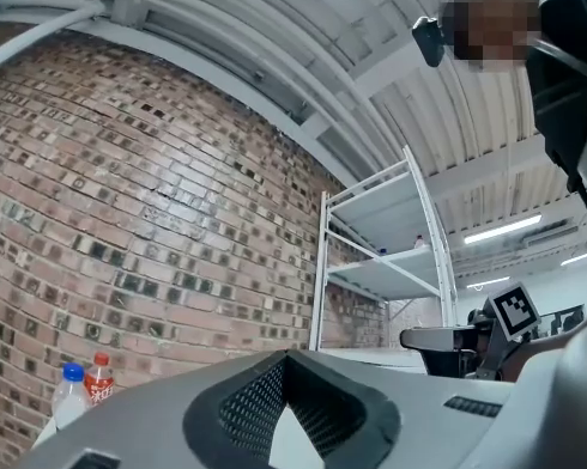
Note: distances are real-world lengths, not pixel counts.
Point (361, 320) lies at a distance from point (321, 245) of about 0.68 m.
Of the pair point (321, 245) and point (312, 95), the one farther out is point (312, 95).
Seen from the camera, point (340, 168) lies at a depth of 1.72 m.
